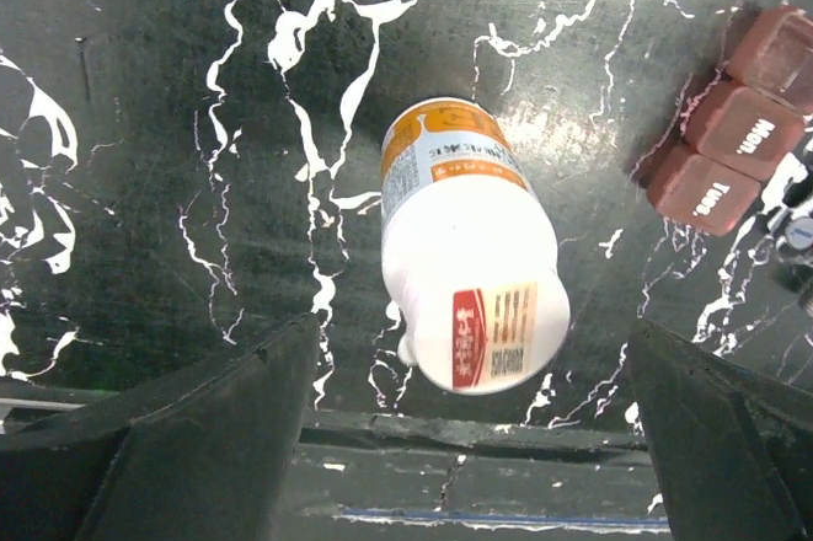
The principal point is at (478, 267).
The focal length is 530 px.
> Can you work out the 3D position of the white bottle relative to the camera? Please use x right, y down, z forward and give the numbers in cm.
(-0.1, 0.5, 11.8)
